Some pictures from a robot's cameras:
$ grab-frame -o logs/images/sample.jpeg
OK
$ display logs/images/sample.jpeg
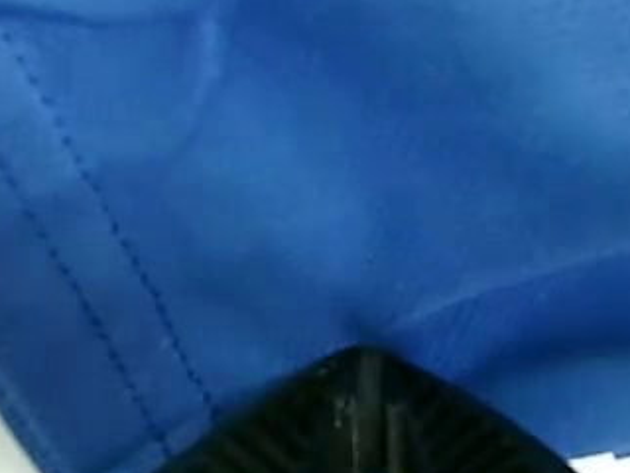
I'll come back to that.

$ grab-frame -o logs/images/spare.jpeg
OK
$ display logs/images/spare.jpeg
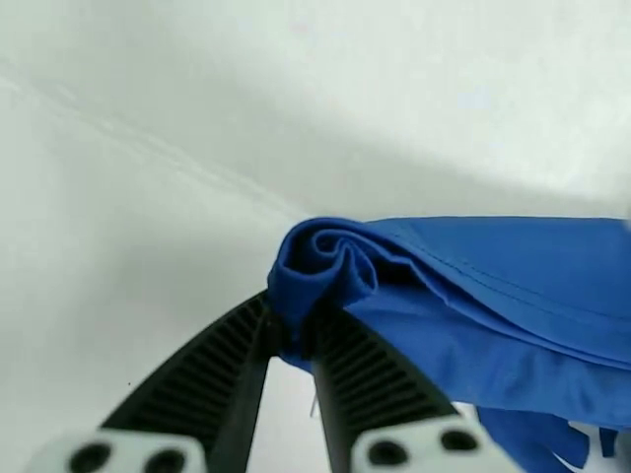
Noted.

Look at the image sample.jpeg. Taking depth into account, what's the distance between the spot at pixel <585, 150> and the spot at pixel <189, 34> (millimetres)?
about 49 mm

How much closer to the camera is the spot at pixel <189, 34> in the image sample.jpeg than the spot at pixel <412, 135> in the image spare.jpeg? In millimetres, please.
120 mm

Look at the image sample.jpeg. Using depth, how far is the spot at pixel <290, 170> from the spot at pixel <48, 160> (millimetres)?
about 28 mm

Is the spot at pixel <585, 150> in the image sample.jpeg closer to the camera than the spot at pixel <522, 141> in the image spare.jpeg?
yes

